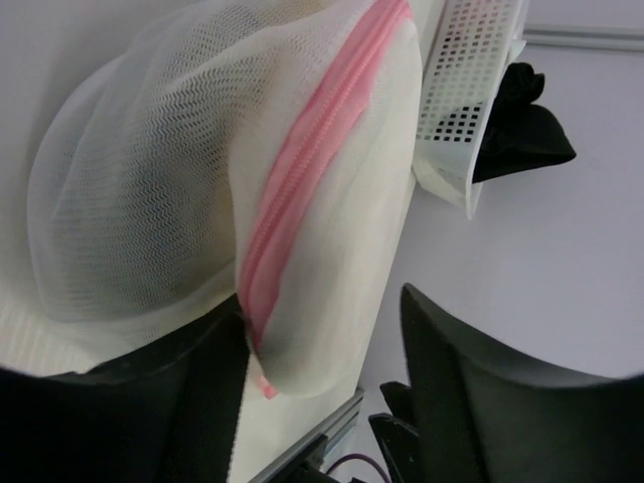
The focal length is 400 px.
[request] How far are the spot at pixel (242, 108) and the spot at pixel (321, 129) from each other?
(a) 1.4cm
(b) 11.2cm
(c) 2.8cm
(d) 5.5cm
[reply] c
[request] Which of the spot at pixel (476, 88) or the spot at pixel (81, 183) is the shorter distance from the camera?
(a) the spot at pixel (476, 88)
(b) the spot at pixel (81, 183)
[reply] b
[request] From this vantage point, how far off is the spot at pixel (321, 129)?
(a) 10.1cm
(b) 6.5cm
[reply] a
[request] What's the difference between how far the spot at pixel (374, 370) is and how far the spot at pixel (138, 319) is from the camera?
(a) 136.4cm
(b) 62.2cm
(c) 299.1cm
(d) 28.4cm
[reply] b
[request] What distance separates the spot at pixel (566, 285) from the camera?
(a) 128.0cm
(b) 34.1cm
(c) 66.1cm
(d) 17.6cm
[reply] c
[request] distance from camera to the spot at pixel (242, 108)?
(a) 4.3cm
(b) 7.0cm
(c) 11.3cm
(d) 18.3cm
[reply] c
